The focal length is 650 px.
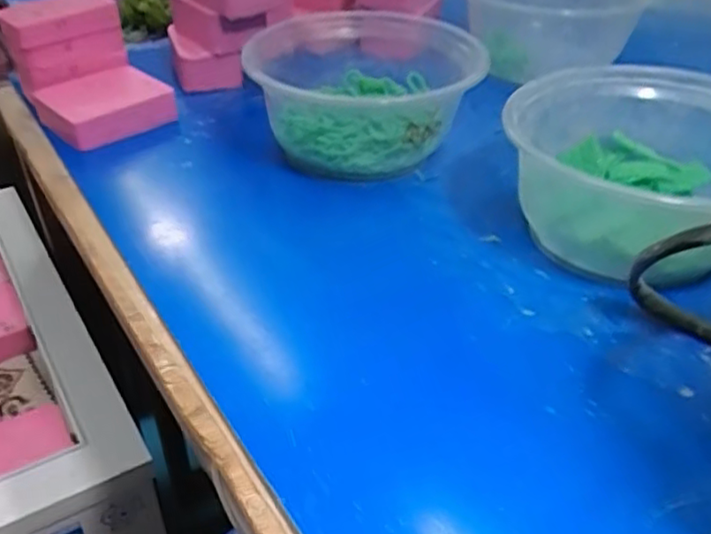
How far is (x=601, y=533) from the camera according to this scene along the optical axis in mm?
218

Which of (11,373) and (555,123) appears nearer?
(555,123)

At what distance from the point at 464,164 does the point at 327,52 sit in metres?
0.161

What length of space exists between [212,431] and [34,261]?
416mm

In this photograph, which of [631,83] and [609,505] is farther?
[631,83]

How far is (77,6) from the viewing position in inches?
17.47

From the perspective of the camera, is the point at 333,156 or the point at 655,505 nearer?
the point at 655,505

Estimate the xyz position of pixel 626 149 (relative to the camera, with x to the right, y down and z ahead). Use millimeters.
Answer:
(142, -60, 375)

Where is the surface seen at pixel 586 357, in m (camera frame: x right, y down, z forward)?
(0.095, 0.039, 0.284)

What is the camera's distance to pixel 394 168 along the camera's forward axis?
1.267 ft

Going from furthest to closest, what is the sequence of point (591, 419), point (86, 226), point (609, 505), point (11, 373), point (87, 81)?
point (11, 373) > point (87, 81) > point (86, 226) > point (591, 419) > point (609, 505)

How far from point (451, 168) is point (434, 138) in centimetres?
2.6

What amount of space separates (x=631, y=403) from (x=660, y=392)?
0.046ft

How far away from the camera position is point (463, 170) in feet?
1.329

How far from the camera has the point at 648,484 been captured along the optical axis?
0.773ft

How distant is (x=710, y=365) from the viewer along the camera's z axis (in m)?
0.285

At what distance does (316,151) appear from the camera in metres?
0.381

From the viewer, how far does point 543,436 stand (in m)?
0.249

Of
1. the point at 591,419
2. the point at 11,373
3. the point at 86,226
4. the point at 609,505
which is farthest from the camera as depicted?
the point at 11,373

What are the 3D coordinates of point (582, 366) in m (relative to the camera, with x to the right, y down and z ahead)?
(0.092, 0.042, 0.279)

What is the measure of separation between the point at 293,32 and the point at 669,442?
12.42 inches

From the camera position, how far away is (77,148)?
412 mm

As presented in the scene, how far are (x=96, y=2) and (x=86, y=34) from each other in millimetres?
28
